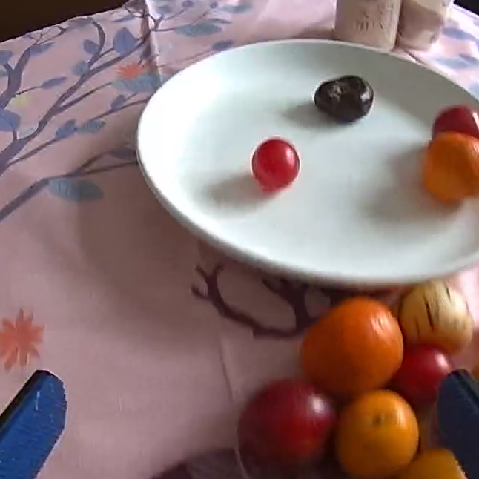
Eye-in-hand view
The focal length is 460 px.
Would tapping the orange seen at 457,167 from the right move it closer to the middle of the image?
Answer: Yes.
If the dark purple fruit seen at 342,98 is tapped gently on its right side as the camera sees it, so it shifts a bit, are the orange seen at 457,167 and the dark purple fruit seen at 342,98 further apart or closer together afterwards?
Answer: Further apart.
If the wrist turned the camera away from the dark purple fruit seen at 342,98, would it be turning right or left?
Answer: Left.
Suppose the small red tomato seen at 276,163 got nudged directly toward the red fruit seen at 459,122. Would it move to the right or left in the image?
Answer: Right.
